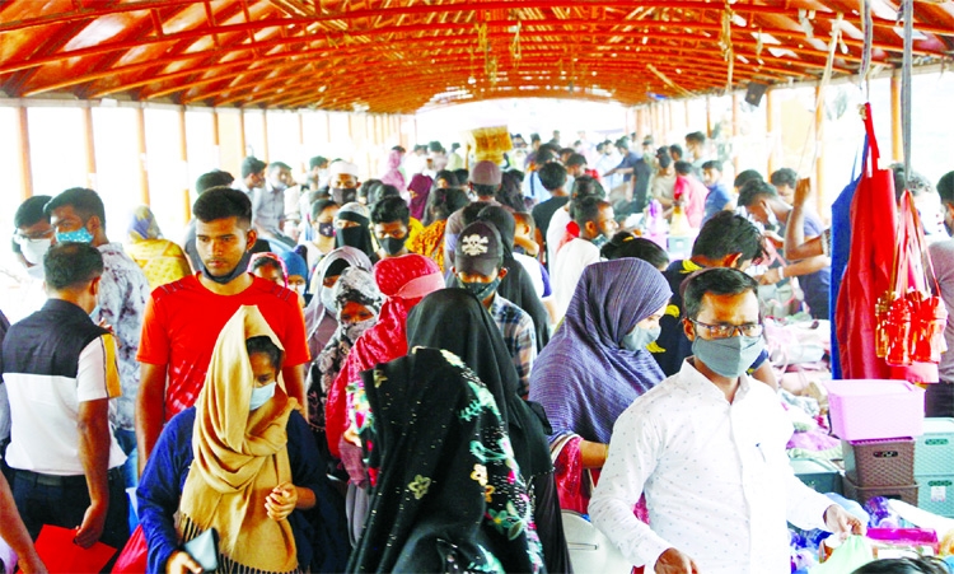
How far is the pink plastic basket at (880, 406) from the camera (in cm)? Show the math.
Edges: (828, 409), (924, 409)
Physical span: about 37.0 cm
Span in the image = 924 - 828 = 96 px
Focal length: about 1020 px
Distance from the camera = focal length * physical span / span in the image = 1020 * 37.0 / 96 = 393.1 cm
